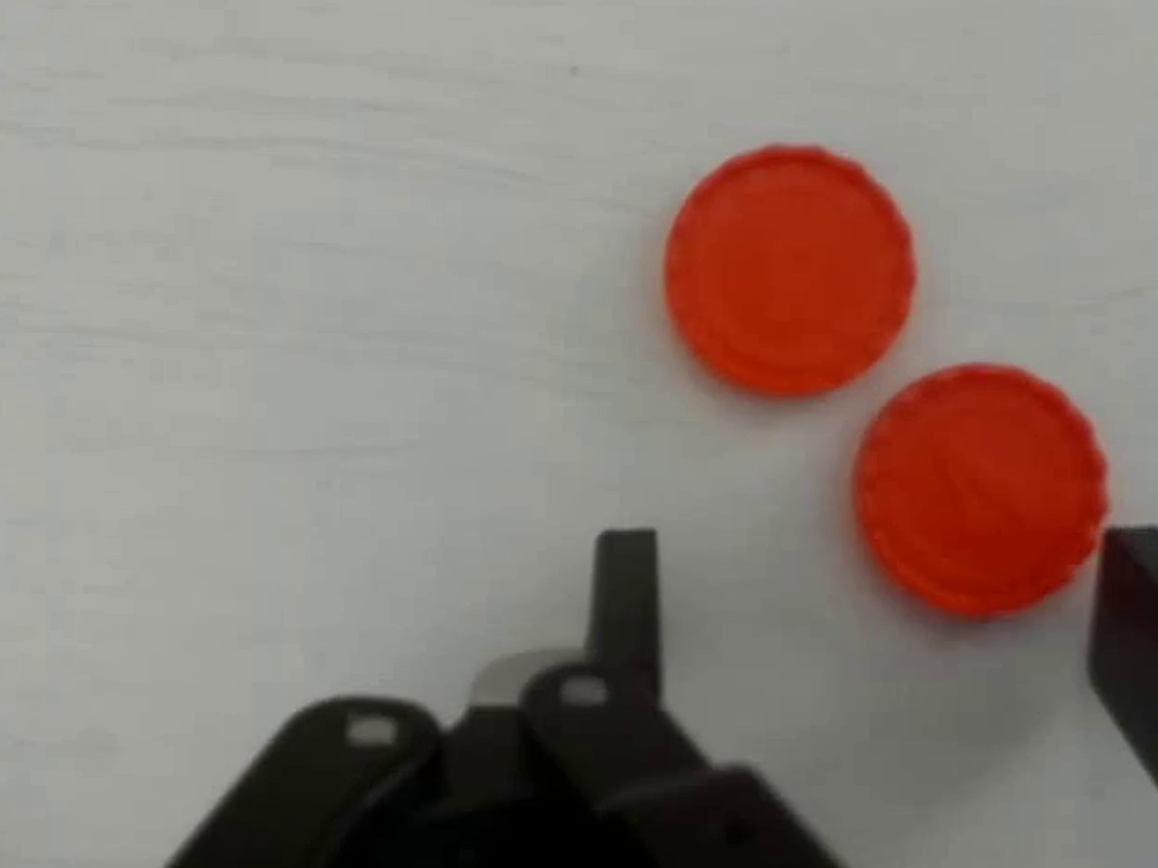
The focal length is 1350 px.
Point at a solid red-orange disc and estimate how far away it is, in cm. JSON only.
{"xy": [980, 466], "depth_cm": 16.8}
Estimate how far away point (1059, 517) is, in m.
0.17
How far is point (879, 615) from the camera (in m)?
0.17
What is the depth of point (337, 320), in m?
0.17
